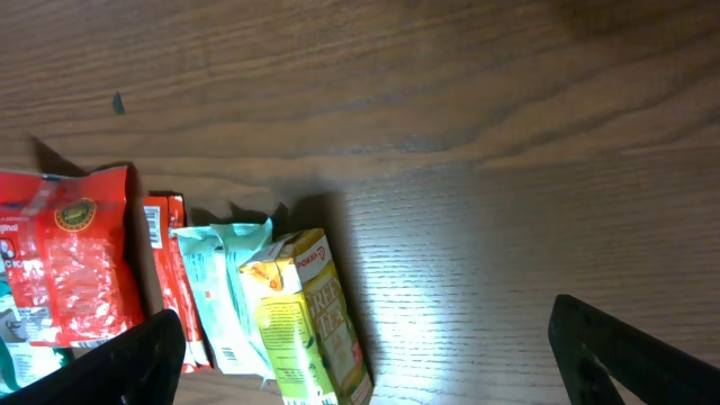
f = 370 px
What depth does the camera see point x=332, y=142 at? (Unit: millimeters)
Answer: About 239 millimeters from the camera.
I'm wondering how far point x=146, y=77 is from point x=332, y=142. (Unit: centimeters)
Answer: About 14.9 centimeters.
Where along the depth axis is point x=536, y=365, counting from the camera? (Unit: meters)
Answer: I'd estimate 0.238 meters.
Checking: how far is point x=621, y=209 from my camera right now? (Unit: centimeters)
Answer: It's about 20.4 centimeters away.
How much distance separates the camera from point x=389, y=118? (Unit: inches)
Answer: 8.9 inches.
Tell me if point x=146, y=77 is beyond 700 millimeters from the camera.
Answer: No.
